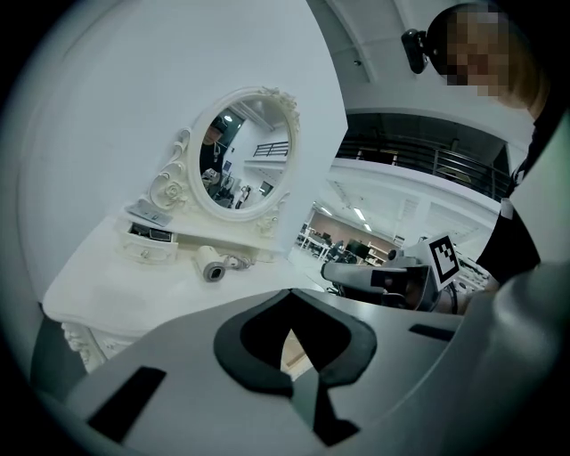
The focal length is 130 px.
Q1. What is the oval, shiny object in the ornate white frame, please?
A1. A mirror

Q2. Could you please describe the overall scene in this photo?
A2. A white dressing table with carved decoration stands against a pale wall, with a few items on it, including what looks like a white hair dryer. A person in dark clothing is at the right, and a large indoor space with railings and desks is visible behind. Dark gripper jaws are in the foreground.

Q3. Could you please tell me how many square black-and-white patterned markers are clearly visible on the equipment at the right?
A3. One

Q4. Estimate how far from the lens pixel (347,190) is.
A4. 387.4 centimetres.

Q5. How far away does the white hair dryer at (211,268) sit from the point where this was shot?
A5. 36.0 centimetres.

Q6. What's the 3D distance the white hair dryer at (211,268) to pixel (347,190)?
A6. 427.8 centimetres.

